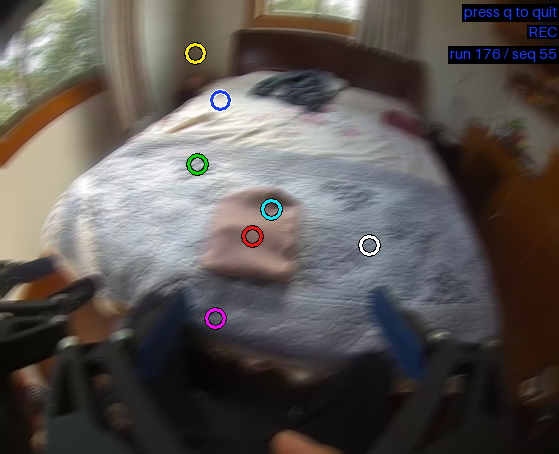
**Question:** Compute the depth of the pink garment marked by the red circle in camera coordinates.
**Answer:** 0.52 metres or so.

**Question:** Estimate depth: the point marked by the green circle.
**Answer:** 0.80 metres.

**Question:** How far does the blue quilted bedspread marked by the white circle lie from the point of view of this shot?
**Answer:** About 0.58 metres from the camera.

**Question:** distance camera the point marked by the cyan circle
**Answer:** That's 0.59 metres.

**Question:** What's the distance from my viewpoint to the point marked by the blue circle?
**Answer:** Maybe 1.28 metres.

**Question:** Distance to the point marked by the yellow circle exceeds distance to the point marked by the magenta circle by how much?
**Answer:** By about 1.26 metres.

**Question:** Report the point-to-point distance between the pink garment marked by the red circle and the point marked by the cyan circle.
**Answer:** I get 0.11 metres.

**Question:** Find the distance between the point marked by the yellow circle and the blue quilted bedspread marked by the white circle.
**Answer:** My estimate is 2.53 metres.

